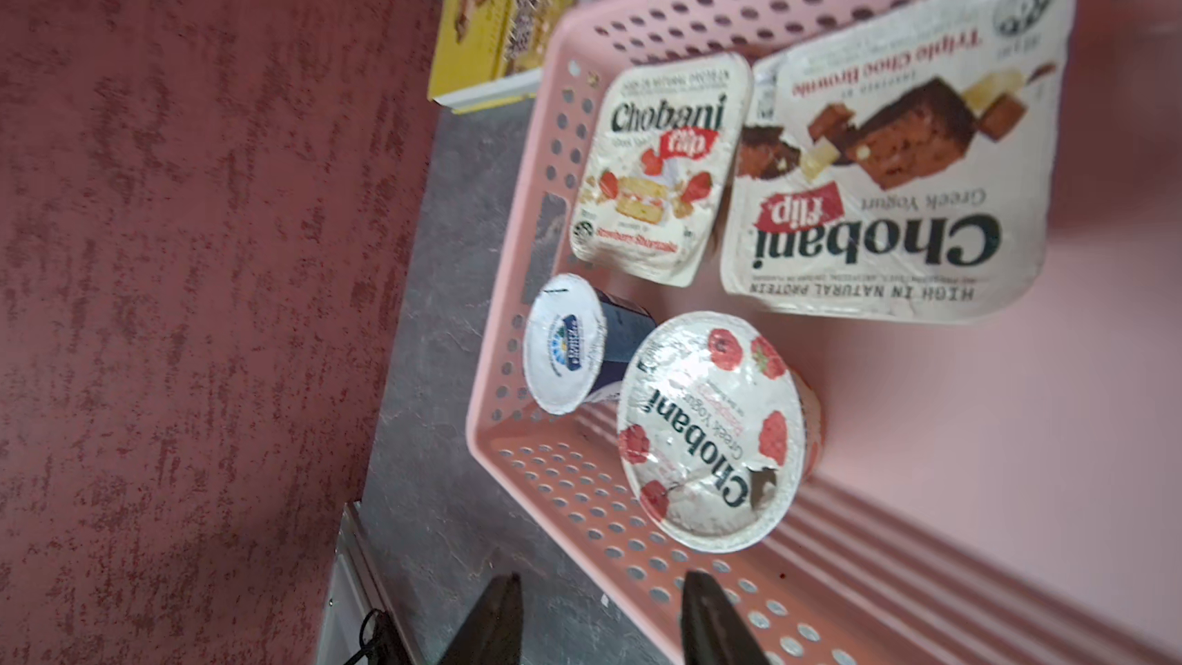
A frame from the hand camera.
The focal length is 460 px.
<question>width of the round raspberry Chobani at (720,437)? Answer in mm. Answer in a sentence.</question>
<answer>The width of the round raspberry Chobani at (720,437) is 91mm.</answer>
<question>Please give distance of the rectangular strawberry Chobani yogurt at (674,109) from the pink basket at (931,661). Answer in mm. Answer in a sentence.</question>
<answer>The estimated distance from the pink basket at (931,661) to the rectangular strawberry Chobani yogurt at (674,109) is 258mm.</answer>
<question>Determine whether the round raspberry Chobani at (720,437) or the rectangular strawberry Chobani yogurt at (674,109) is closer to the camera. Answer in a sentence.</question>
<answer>Of the round raspberry Chobani at (720,437) and the rectangular strawberry Chobani yogurt at (674,109), the one in front from the camera's view is the round raspberry Chobani.</answer>
